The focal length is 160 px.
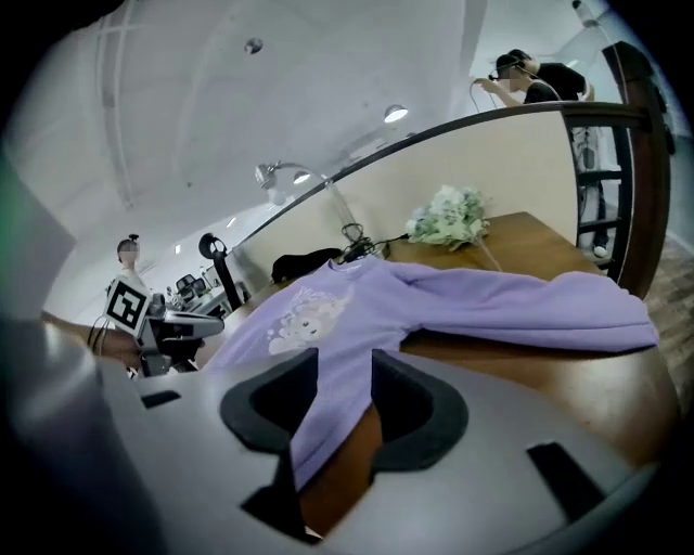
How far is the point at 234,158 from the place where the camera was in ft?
10.057

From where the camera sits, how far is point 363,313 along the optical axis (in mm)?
254

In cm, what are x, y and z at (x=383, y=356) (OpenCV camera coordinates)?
(2.2, 5.3, 9.3)

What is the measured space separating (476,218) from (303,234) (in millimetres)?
632

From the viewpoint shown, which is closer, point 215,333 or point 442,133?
point 215,333

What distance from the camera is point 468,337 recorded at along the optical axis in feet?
0.485

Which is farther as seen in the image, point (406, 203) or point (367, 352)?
point (406, 203)

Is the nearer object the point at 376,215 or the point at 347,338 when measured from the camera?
the point at 347,338

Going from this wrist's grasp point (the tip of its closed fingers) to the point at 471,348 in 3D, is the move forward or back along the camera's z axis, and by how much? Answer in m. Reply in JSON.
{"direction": "forward", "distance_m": 0.030}

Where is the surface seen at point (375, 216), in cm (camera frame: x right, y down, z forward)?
(9.4, -17.8, 51.5)

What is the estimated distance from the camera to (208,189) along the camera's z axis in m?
3.084

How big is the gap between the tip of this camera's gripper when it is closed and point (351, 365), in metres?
0.097

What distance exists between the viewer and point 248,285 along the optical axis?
4.327 feet

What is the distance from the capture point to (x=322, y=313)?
312 mm

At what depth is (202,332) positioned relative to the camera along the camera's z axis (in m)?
0.202

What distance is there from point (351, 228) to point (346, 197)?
0.162 metres

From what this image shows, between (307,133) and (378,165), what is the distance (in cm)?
466.9

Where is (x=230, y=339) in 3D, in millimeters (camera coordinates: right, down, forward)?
(-299, 178, 352)

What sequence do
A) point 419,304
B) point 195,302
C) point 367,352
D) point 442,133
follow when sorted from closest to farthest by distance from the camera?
1. point 367,352
2. point 419,304
3. point 442,133
4. point 195,302

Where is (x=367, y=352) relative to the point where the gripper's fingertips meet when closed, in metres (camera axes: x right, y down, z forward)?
(0.032, 0.047, 0.079)

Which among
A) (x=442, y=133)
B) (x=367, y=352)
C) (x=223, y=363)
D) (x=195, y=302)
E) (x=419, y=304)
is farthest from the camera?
(x=195, y=302)

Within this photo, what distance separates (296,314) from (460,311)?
0.311 meters

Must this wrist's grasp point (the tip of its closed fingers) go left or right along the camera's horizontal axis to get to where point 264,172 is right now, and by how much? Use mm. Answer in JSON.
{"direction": "left", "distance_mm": 215}

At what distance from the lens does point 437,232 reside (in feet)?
1.108

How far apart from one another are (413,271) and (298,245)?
23.91 inches

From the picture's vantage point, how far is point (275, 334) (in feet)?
1.040

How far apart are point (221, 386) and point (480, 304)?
23.8cm
